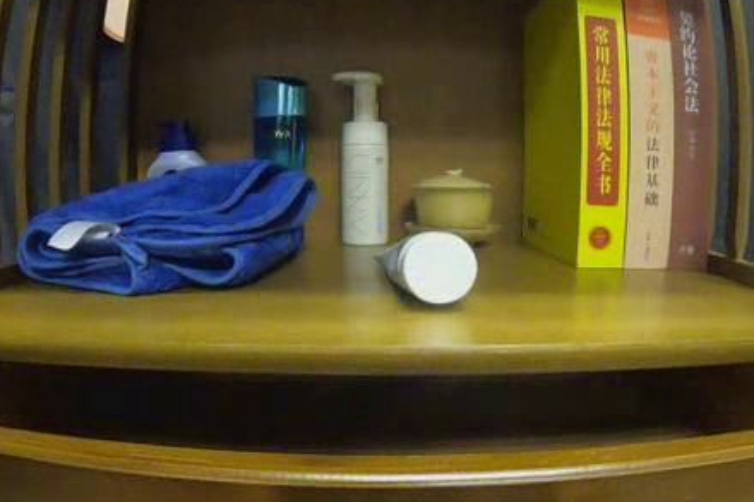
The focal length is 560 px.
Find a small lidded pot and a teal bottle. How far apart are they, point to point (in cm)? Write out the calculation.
Small lidded pot: at (453, 201), depth ≈ 48.5 cm
Teal bottle: at (280, 120), depth ≈ 48.5 cm
Offset across the image ≈ 18.4 cm
Depth offset = 48.5 - 48.5 = 0.0 cm
Distance = sqrt(offset across the image^2 + depth offset^2) = sqrt(18.4^2 + 0.0^2) = 18.4 cm
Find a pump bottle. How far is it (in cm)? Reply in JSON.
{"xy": [364, 163], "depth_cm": 50.8}
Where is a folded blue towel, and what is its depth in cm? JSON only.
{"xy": [165, 228], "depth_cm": 30.8}
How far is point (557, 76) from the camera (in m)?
0.42
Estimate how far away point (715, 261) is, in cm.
40.2
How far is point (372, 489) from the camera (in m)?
0.14
